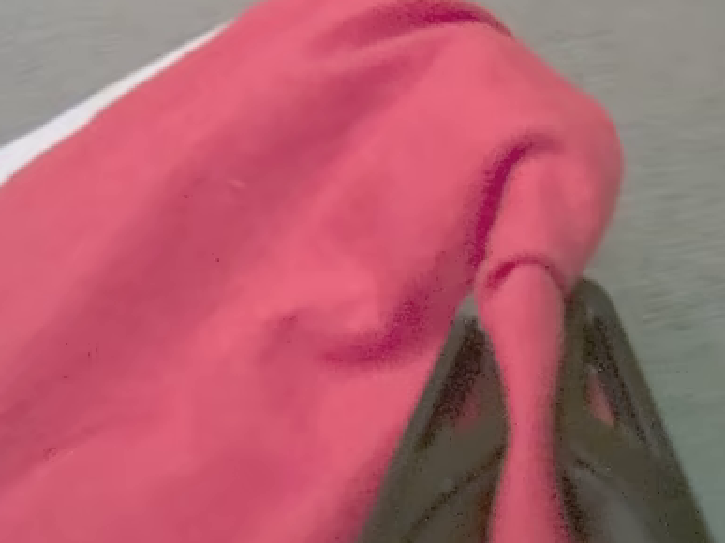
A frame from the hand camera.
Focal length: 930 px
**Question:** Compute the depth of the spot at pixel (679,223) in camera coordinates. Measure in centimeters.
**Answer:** 22.3

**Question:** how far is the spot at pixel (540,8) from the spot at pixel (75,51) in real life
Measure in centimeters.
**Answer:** 14.3

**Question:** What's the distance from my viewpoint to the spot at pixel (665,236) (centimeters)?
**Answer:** 22.1

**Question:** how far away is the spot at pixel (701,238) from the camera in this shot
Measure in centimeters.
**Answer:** 21.9

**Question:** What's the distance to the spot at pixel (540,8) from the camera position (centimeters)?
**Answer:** 28.9

